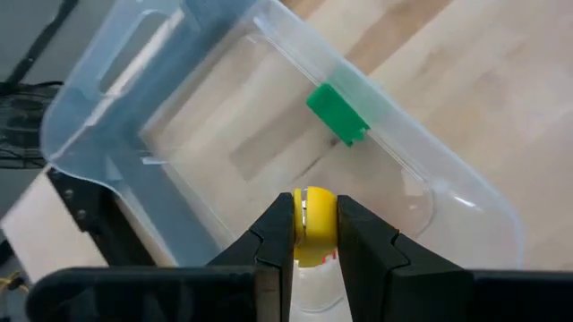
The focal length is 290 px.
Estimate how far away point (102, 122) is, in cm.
19.8
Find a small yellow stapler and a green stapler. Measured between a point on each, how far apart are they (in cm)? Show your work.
Small yellow stapler: pixel (312, 223), depth: about 9.2 cm
Green stapler: pixel (337, 114), depth: about 16.5 cm
Difference in the image plane: about 5.1 cm
Depth difference = 16.5 - 9.2 = 7.3 cm
Distance = sqrt(difference in the image plane^2 + depth difference^2) = sqrt(5.1^2 + 7.3^2) = 8.9 cm
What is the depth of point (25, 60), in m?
1.475
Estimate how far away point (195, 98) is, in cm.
21.8
